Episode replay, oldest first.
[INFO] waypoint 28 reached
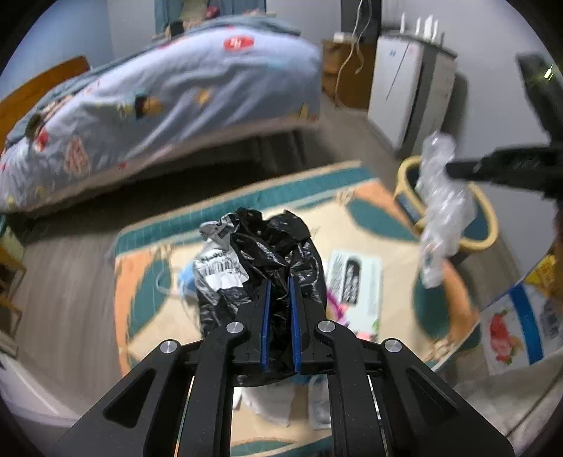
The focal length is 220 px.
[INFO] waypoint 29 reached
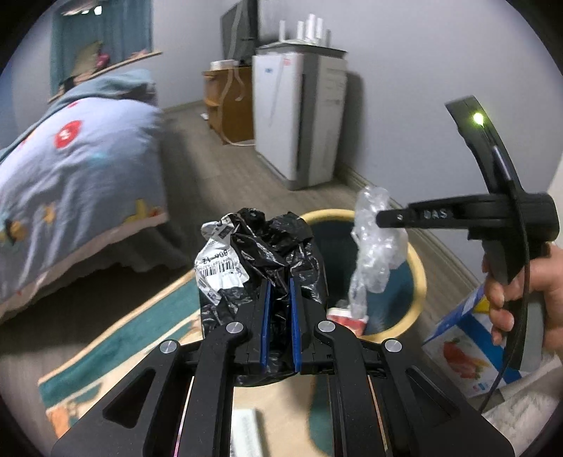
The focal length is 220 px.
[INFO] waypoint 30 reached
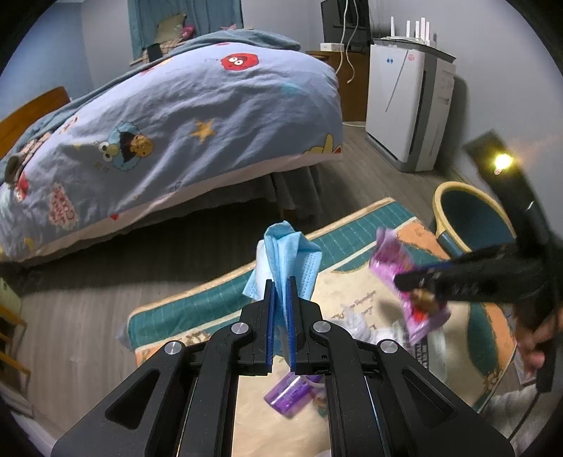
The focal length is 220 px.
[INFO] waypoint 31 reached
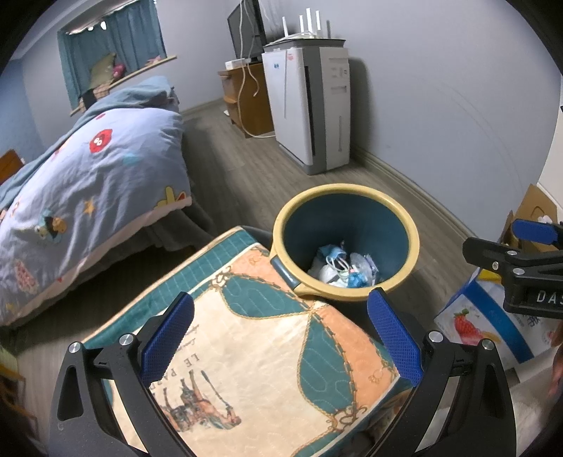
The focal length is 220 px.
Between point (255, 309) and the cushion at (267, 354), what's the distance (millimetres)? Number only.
74

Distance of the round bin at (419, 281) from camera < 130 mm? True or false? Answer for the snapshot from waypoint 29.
False.

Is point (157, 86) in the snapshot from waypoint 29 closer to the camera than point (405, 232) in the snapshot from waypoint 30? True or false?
False.

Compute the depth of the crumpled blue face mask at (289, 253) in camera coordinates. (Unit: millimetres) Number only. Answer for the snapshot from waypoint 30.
138

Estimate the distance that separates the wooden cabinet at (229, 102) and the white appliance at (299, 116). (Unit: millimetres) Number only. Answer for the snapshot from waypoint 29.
642

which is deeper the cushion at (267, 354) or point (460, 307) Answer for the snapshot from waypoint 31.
point (460, 307)

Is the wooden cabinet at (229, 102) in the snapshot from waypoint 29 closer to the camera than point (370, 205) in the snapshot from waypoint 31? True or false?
False.

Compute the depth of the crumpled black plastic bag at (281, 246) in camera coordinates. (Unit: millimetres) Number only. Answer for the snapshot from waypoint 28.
149

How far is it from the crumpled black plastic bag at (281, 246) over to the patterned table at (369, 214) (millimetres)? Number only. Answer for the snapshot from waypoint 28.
250

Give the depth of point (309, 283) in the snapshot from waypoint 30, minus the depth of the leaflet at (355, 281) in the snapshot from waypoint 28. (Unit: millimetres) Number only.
-113

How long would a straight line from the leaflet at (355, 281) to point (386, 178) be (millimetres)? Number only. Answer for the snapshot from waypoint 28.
689

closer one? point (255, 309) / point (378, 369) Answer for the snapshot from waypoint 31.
point (378, 369)

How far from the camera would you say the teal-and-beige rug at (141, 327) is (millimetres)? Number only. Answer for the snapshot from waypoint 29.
256

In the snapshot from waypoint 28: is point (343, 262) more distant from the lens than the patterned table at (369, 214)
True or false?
False.

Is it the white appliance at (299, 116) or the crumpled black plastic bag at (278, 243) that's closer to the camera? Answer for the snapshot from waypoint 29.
crumpled black plastic bag

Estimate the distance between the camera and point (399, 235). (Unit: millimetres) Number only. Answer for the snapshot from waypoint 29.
207

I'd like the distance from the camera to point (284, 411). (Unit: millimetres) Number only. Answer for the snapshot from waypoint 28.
173

